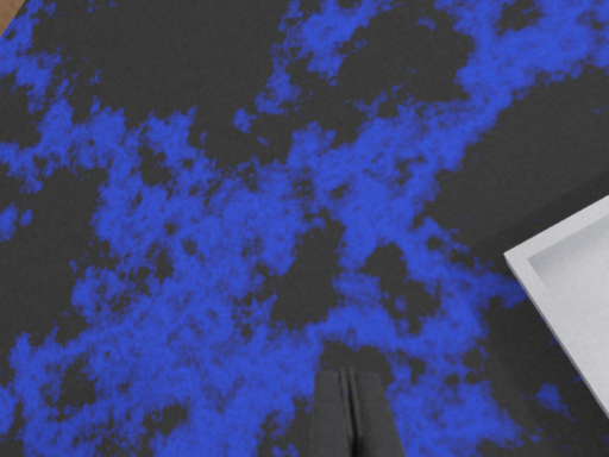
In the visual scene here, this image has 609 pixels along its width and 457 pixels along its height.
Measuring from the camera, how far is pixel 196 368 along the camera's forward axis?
0.292m

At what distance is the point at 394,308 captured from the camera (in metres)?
0.254

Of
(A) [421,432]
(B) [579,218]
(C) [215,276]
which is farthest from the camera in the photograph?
(C) [215,276]

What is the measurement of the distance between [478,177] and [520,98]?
0.145 feet

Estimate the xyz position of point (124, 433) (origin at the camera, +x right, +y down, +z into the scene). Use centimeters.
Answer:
(-10.5, 11.9, 30.1)

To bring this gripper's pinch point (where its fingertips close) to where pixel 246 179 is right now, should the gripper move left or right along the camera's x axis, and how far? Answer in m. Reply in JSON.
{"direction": "left", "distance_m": 0.044}

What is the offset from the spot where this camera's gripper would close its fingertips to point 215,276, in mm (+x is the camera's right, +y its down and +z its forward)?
(-61, -12, 178)

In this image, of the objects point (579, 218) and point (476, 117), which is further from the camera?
point (476, 117)

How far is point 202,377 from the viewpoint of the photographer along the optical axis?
28.9 centimetres

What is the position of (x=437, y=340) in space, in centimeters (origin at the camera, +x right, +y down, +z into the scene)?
(6.2, 5.2, 24.2)

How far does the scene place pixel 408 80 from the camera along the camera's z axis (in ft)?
0.922

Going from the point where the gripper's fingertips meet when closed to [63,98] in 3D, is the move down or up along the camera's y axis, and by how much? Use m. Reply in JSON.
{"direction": "up", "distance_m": 0.141}

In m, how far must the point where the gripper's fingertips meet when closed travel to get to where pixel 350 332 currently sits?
0.137

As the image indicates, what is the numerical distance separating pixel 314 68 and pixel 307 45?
0.69 inches

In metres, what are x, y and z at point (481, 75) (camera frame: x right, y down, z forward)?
(0.090, -0.078, 0.265)

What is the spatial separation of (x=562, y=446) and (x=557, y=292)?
0.063 metres

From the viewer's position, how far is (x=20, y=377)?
1.137ft

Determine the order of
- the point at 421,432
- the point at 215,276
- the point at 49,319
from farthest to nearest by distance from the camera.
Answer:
the point at 49,319
the point at 215,276
the point at 421,432

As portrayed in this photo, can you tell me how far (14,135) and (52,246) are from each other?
0.115 metres

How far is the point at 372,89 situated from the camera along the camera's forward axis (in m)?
0.289

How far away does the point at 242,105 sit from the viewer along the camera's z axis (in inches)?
12.81

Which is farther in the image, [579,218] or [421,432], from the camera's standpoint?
[421,432]

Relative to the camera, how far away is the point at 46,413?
1.081ft

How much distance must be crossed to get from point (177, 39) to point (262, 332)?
21.6 cm

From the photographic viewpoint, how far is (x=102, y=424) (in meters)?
0.309

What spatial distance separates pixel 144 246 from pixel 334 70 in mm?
160

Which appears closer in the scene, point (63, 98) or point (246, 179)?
point (246, 179)
